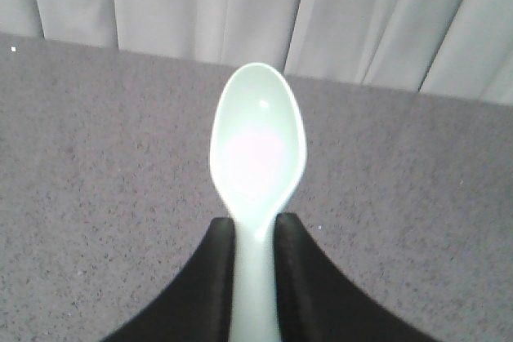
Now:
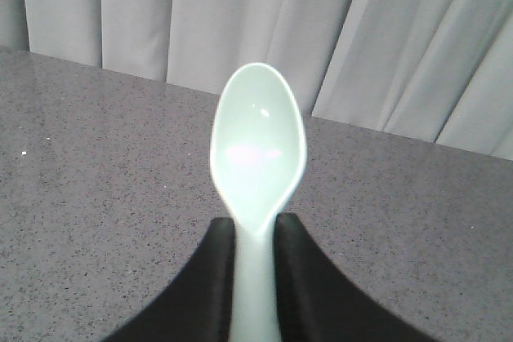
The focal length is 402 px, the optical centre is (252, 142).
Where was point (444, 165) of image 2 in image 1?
[429, 115]
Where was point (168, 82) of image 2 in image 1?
[121, 48]
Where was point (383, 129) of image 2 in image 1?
[362, 80]
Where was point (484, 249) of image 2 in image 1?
[475, 205]
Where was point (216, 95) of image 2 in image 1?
[177, 60]
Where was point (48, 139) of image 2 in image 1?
out of view
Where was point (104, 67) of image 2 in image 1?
[46, 36]
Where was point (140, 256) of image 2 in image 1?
[90, 254]
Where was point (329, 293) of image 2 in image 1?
on the gripper
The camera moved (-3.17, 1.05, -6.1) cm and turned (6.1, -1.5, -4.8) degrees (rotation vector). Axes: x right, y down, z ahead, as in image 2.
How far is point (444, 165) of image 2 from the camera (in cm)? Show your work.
Same point in image 1: (429, 115)
Lens distortion: small
Without the rotation = (429, 115) rotated by (-6.1, 1.5, 4.8) degrees = (442, 173)
Disparity in y = 173 - 165 = 8 px, too small to triangulate
Depth by eye ≈ 67.7 cm
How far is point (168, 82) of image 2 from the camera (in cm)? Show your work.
Same point in image 1: (121, 48)
Lens distortion: small
Without the rotation = (121, 48) rotated by (-6.1, 1.5, 4.8) degrees = (141, 83)
Disparity in x = 141 - 168 = -27 px
Pixels from centre = 141 - 252 = -111 px
Depth = (focal length × move right - pixels from centre × move ahead) / disparity = (402 × (-3.17) - (-111) × (-6.1)) / (-27) = (-1274.34 - 677.1) / (-27) = -1951.44 / (-27) = 72.3 cm
